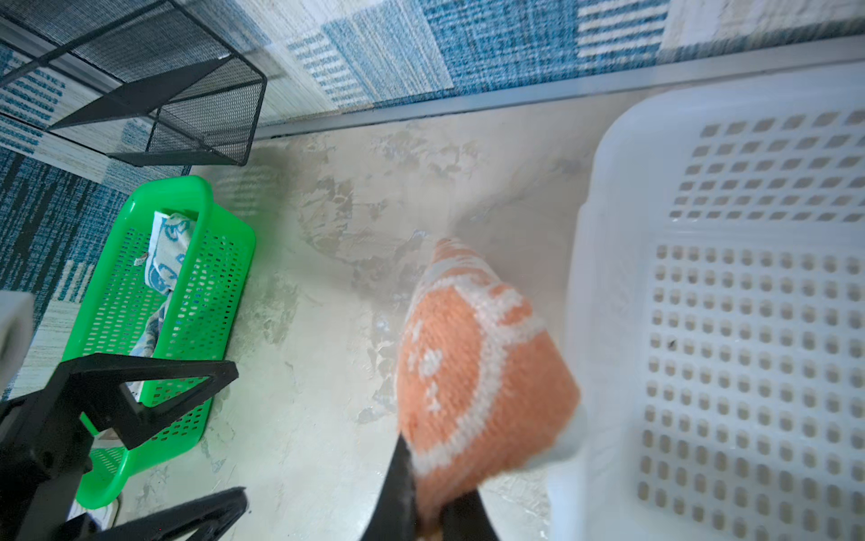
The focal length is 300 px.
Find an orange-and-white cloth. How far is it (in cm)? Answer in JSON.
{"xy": [488, 391], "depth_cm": 7.0}
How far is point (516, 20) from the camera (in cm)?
29.5
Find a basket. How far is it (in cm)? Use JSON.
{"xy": [118, 305], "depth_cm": 49.5}
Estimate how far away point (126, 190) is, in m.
0.62
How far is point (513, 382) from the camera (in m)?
0.07
